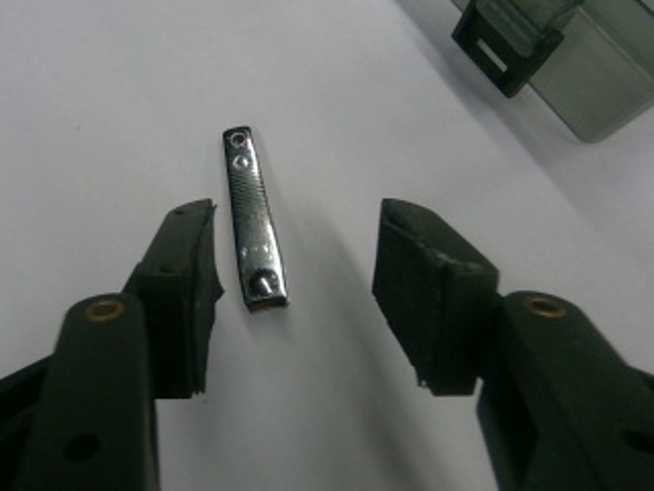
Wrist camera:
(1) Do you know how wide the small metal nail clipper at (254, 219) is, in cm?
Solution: 1.1
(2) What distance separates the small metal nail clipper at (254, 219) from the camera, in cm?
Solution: 12.8
